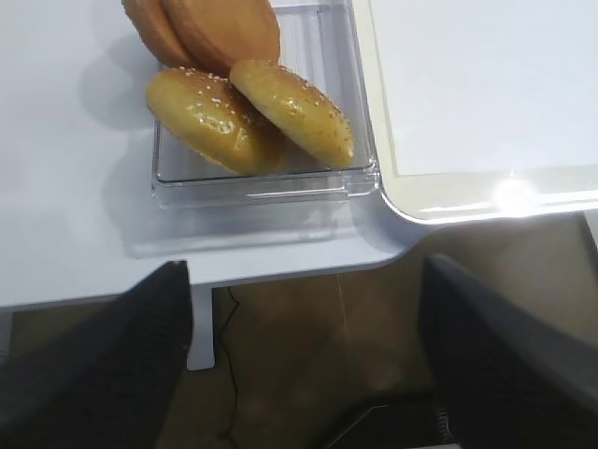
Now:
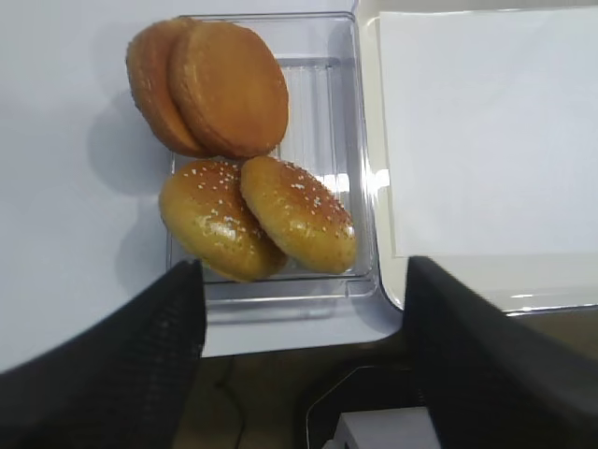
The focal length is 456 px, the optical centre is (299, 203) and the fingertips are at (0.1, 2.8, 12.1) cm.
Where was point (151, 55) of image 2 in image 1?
out of view
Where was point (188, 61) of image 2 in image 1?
out of view
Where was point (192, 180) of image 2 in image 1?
[179, 71]
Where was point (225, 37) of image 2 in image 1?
out of view
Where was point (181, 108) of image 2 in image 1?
[170, 13]
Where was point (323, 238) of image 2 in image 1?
[316, 113]
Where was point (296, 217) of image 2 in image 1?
[287, 90]
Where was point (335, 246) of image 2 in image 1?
[330, 124]
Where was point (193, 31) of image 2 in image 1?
out of view
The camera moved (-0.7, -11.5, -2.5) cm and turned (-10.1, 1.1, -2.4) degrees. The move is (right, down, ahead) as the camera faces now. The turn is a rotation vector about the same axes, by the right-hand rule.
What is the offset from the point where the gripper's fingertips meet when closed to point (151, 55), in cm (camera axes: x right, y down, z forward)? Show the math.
In image 1: out of view, so can't triangulate
Estimated depth: about 28.7 cm
Right of the camera: about -9.2 cm
Down from the camera: about -9.2 cm
From the fingertips = (right, down, depth) - fingertips = (-9.2, -9.2, 28.7) - (0.1, 2.8, 12.1) = (-9.3, -12.0, 16.6) cm
Is that point where the fingertips would close? no
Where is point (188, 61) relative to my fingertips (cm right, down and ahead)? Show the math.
In image 1: out of view, so can't triangulate
Estimated depth: about 28.7 cm
Right of the camera = (x - centre x) * depth / focal length = (188 - 299) * 28.7 / 456 = -7.0 cm
Down from the camera = (y - centre y) * depth / focal length = (61 - 203) * 28.7 / 456 = -8.9 cm
From the fingertips = (right, down, depth) - fingertips = (-7.0, -8.9, 28.7) - (0.1, 2.8, 12.1) = (-7.1, -11.7, 16.6) cm
Is that point where the fingertips would close? no
